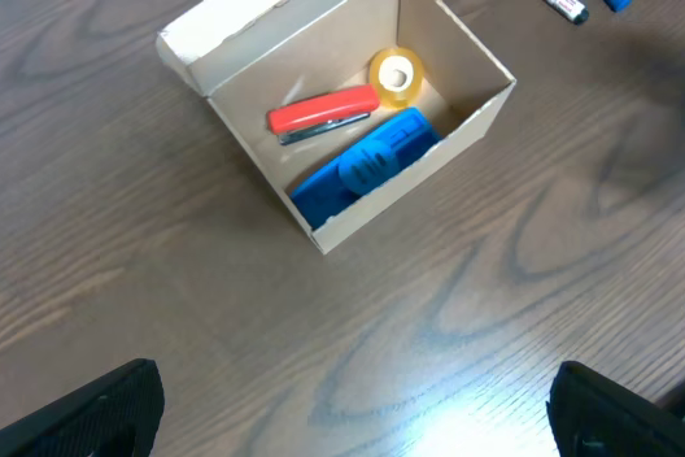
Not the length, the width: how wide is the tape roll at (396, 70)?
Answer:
My estimate is 50 mm.
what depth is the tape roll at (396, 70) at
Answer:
Around 405 mm.
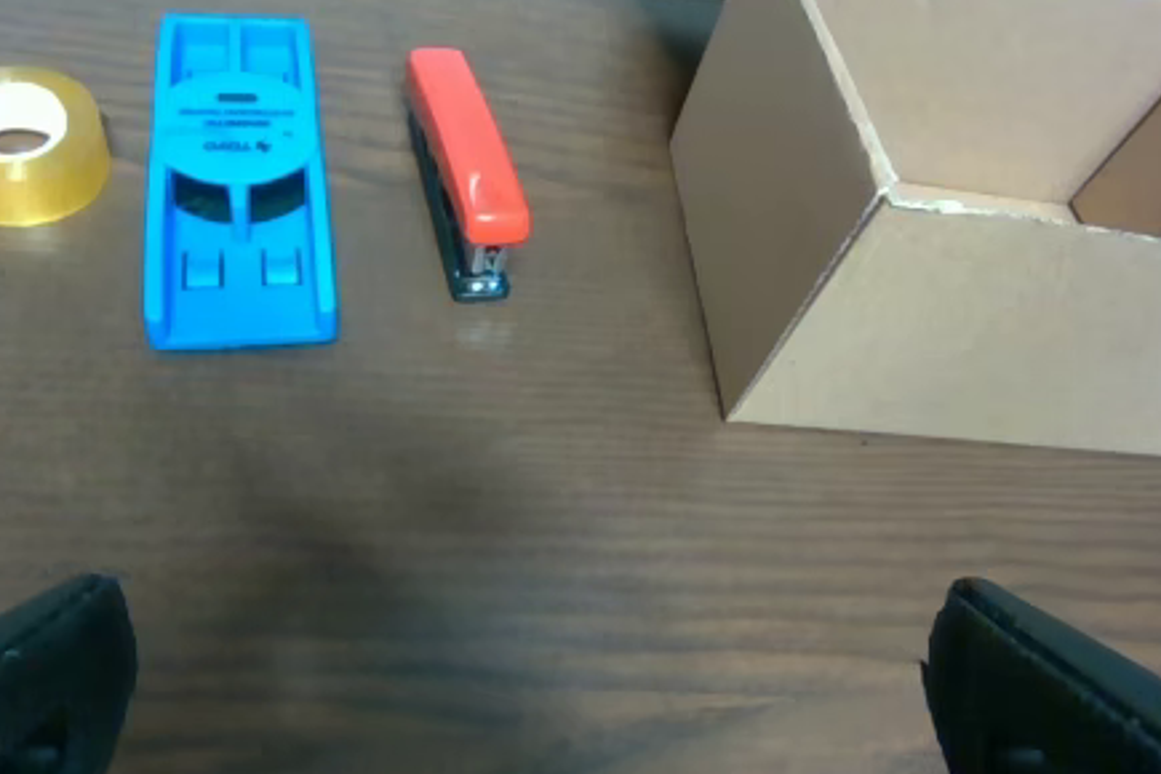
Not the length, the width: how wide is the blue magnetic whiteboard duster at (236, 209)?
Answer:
My estimate is 50 mm.
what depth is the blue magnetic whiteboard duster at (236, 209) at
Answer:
Around 261 mm.
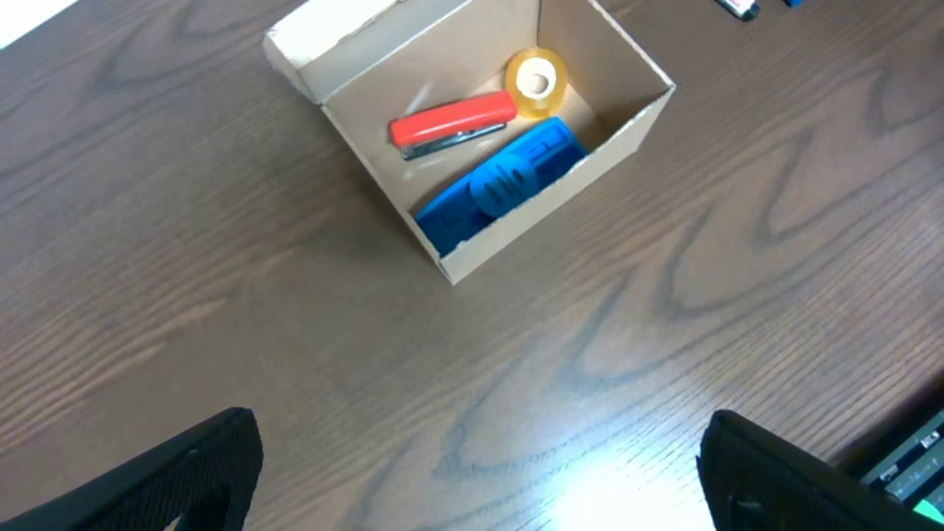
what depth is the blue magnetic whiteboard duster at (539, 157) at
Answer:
Around 376 mm.
